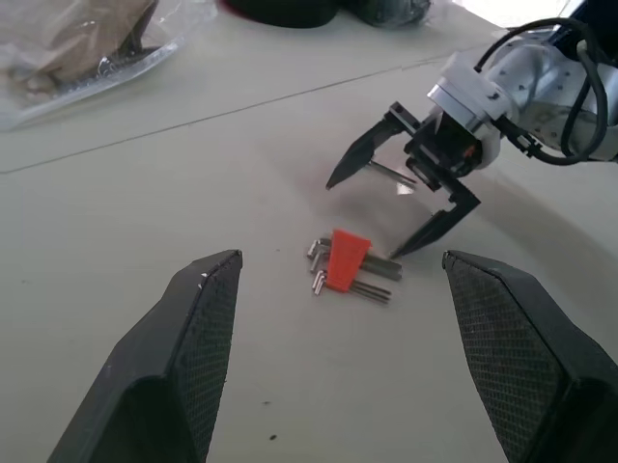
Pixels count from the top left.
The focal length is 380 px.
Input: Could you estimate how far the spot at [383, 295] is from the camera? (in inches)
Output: approximately 9.9 inches
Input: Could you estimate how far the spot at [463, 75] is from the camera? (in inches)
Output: approximately 9.3 inches
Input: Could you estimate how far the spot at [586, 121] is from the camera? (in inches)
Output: approximately 9.9 inches
